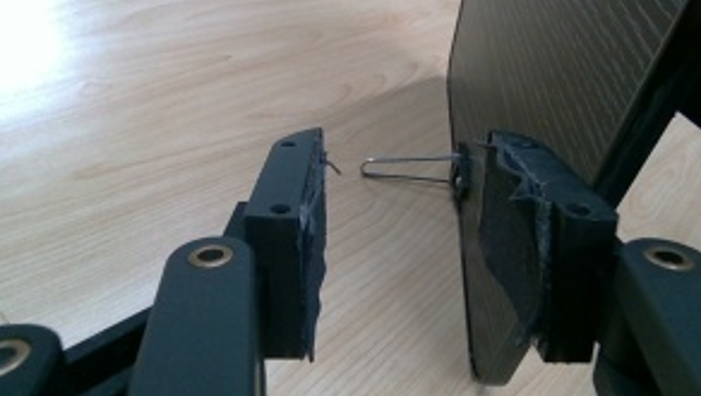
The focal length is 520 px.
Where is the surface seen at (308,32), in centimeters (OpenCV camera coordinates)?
(-3.6, -14.1, 43.7)

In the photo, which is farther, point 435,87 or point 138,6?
point 435,87

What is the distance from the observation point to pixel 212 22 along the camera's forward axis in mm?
396

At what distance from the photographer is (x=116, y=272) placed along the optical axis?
0.818 feet

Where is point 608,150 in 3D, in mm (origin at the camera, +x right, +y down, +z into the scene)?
(80, -15, 161)

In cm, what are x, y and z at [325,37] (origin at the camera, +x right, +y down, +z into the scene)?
(-2.2, -13.9, 44.1)

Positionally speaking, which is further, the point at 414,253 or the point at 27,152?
the point at 414,253

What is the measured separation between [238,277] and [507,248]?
0.052m

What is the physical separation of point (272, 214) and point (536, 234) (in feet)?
0.139

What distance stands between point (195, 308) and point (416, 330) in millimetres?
243

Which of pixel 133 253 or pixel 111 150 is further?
pixel 111 150

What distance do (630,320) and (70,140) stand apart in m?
0.291

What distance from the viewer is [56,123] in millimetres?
287

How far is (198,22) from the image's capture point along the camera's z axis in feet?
1.276

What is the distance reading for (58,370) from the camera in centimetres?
6.0

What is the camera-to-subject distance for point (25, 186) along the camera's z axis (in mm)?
258

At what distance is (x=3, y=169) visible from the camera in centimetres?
25.9

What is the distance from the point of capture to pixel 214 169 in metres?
0.309

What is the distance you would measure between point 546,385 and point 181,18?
13.80 inches

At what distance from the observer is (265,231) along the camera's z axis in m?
0.079

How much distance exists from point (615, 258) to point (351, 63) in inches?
14.81

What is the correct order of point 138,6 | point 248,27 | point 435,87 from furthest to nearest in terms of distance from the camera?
point 435,87, point 248,27, point 138,6

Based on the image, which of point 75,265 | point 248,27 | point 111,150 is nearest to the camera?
point 75,265
